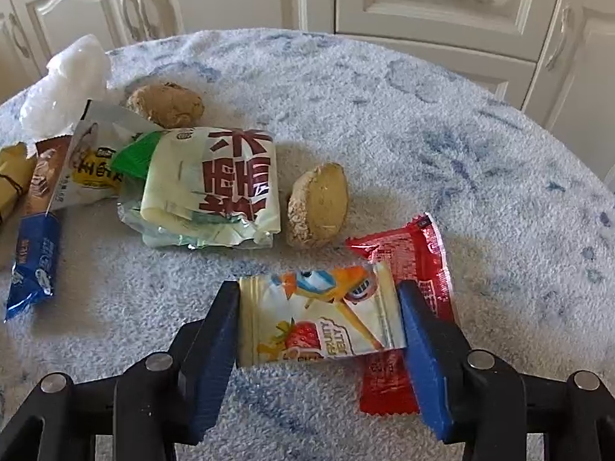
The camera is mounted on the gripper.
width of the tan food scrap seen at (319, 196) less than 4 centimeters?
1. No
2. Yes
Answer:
2
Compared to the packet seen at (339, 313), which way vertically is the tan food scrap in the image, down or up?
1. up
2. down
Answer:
1
